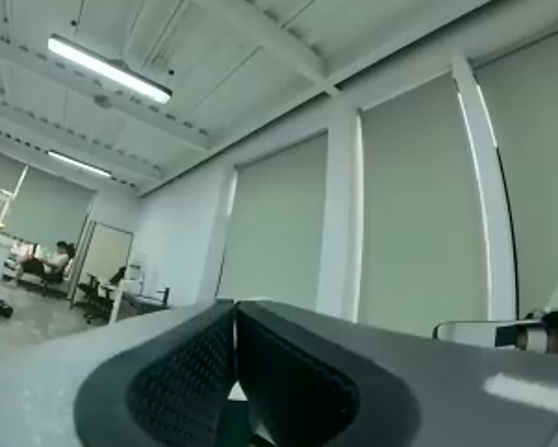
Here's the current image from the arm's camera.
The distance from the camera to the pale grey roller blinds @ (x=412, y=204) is 1.6 m.
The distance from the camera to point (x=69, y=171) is 3.9 m.
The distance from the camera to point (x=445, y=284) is 1.4 m.
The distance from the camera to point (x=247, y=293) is 2.5 m.
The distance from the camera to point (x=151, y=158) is 4.0 m.
